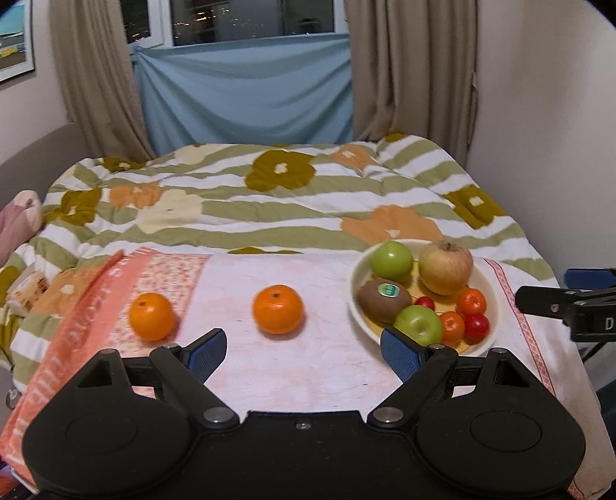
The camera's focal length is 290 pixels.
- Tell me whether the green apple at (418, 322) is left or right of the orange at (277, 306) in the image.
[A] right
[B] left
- A
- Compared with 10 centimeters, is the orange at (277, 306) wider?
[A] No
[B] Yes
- A
